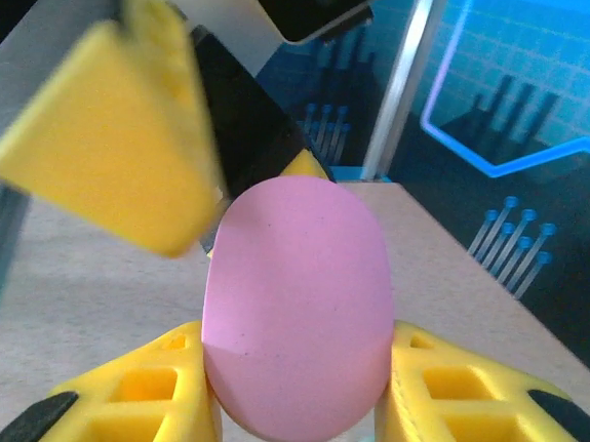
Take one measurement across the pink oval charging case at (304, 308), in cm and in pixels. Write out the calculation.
Actual size ~ 3.9 cm
Endpoints: (203, 308), (393, 308)
Size in pixels = 393 - 203 = 190 px
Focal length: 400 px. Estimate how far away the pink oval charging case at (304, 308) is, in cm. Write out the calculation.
Depth = focal length * actual size / size in pixels = 400 * 3.9 / 190 = 8.2 cm
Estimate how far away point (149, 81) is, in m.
0.07
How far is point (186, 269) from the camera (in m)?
0.55
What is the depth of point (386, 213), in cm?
78.6
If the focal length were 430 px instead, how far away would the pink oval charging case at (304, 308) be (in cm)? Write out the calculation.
Depth = focal length * actual size / size in pixels = 430 * 3.9 / 190 = 8.8 cm
